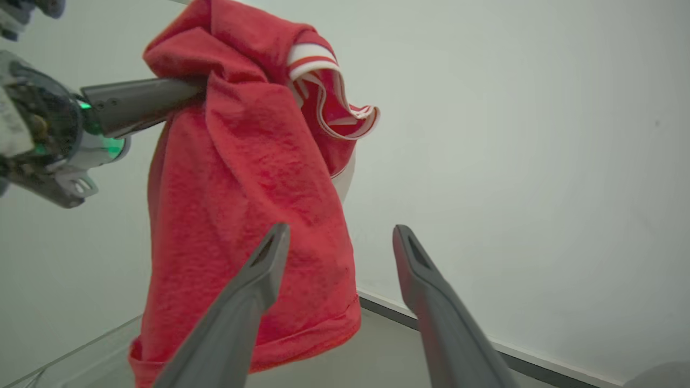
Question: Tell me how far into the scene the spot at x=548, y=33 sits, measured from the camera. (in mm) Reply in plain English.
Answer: The camera is 431 mm from the spot at x=548, y=33.

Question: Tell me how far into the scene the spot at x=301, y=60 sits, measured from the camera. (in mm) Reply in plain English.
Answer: The camera is 145 mm from the spot at x=301, y=60.

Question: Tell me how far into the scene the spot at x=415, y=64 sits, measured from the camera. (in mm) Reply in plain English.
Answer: The camera is 568 mm from the spot at x=415, y=64.

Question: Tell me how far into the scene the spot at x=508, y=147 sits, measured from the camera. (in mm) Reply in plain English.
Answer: The camera is 519 mm from the spot at x=508, y=147.

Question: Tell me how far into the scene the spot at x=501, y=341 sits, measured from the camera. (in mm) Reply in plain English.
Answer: The camera is 648 mm from the spot at x=501, y=341.

